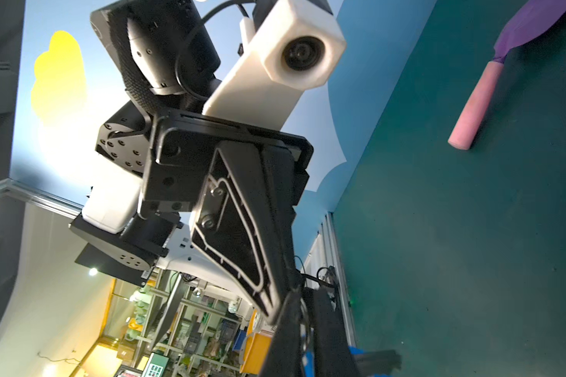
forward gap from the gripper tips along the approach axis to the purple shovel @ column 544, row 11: 0.249 meters
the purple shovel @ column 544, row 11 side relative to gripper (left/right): right
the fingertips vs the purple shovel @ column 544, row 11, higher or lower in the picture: lower
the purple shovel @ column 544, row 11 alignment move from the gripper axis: 0.264 meters right; 0.091 meters up
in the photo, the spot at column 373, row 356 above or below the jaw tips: below
